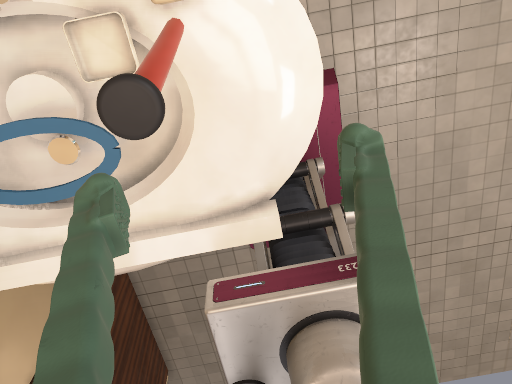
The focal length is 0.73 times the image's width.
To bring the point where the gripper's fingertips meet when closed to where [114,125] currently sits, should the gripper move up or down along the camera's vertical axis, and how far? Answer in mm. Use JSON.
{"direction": "up", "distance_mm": 27}

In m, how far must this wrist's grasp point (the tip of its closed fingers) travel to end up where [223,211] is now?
0.533

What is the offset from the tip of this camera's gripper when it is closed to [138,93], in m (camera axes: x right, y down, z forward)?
(-0.051, -0.043, 0.027)

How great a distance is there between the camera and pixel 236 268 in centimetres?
186.1

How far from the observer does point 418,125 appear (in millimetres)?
1594

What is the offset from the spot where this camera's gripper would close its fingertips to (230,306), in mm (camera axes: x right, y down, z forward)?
(-28, 185, 409)

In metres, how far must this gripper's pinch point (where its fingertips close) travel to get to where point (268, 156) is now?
0.491

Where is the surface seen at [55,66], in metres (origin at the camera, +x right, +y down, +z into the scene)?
(-0.362, -0.226, 0.681)

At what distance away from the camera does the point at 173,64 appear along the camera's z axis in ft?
1.983

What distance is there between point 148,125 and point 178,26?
226 mm

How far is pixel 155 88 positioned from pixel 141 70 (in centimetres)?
5.0

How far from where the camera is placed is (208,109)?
2.056ft

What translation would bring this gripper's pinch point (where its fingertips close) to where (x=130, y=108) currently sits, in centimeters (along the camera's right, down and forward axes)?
(-5.6, -3.6, 3.0)

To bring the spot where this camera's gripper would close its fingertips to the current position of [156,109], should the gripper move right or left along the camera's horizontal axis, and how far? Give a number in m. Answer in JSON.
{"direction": "left", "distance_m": 0.042}

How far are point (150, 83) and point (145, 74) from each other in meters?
0.043

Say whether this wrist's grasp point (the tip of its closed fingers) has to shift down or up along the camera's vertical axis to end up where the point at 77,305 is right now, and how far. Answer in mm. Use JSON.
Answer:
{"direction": "down", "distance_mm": 38}

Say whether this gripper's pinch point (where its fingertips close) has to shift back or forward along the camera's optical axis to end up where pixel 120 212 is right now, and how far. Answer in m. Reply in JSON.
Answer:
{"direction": "back", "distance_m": 0.019}

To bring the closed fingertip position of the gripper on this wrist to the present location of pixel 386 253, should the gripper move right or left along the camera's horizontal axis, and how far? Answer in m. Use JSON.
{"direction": "right", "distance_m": 0.043}

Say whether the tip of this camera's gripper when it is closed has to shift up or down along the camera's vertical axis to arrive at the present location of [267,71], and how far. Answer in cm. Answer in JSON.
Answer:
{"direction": "up", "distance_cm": 18.1}

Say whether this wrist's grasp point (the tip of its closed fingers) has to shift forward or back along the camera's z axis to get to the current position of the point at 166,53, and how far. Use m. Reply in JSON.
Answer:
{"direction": "forward", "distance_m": 0.124}
